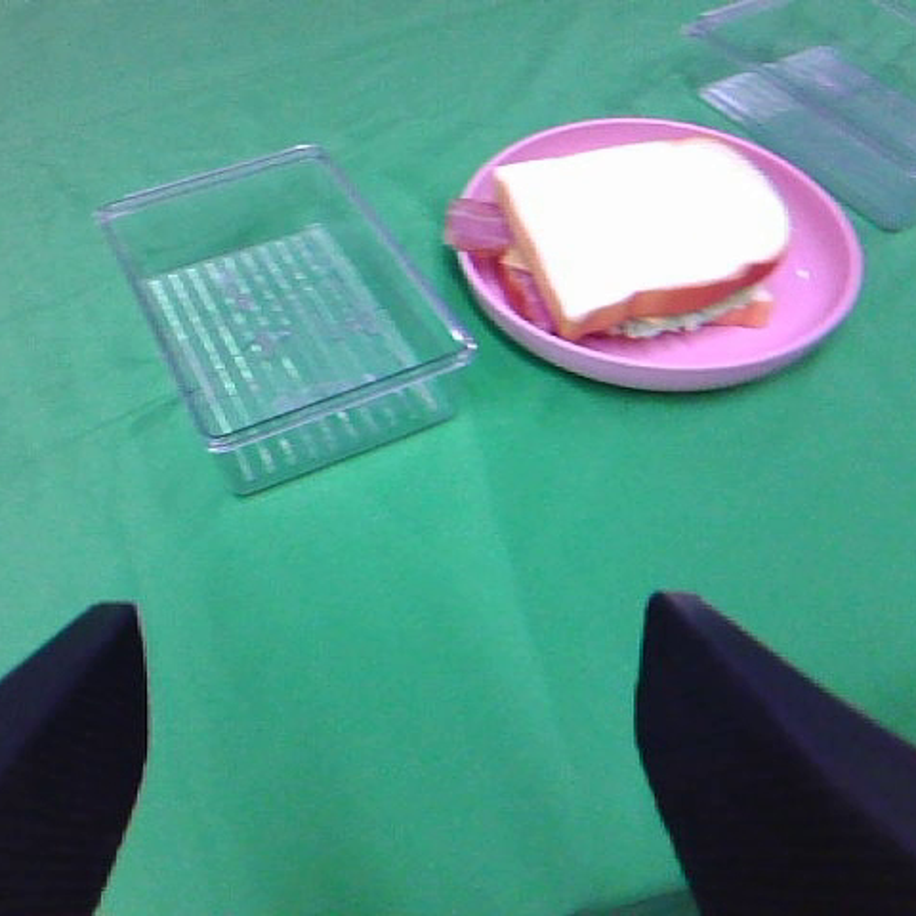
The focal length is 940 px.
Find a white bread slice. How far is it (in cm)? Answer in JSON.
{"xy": [661, 228], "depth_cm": 48.3}
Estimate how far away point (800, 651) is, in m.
0.382
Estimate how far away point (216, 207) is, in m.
0.537
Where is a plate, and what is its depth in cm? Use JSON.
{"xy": [813, 285], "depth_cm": 50.5}
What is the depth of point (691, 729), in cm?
10.3
